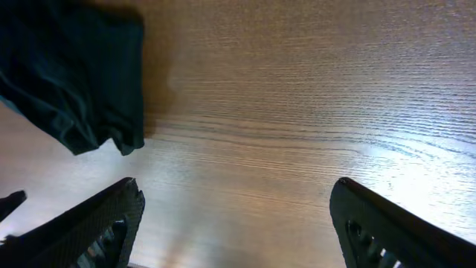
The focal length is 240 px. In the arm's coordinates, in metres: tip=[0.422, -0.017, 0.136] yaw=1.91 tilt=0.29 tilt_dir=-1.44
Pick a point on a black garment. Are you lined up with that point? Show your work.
Black garment: pixel (71, 45)
Going straight down, the gripper lands at: (281, 114)
Offset right in the image ≈ -0.206 m
Offset up in the image ≈ 0.062 m
Image right, in the arm's axes = (cos(yaw), sin(yaw)) = (cos(1.91), sin(1.91)) = (-0.333, 0.943)
Image up, in the arm's axes = (-sin(yaw), cos(yaw)) = (-0.943, -0.333)
Move = offset right × image right + offset up × image up = -0.206 × (-0.333, 0.943) + 0.062 × (-0.943, -0.333) = (0.010, -0.215) m
Goal = tip + move = (0.422, -0.017) + (0.010, -0.215) = (0.432, -0.232) m
Length of the move = √(0.010² + (-0.215)²) = 0.215 m
Lined up (within 0.02 m)? 0.215 ≥ 0.02, so no
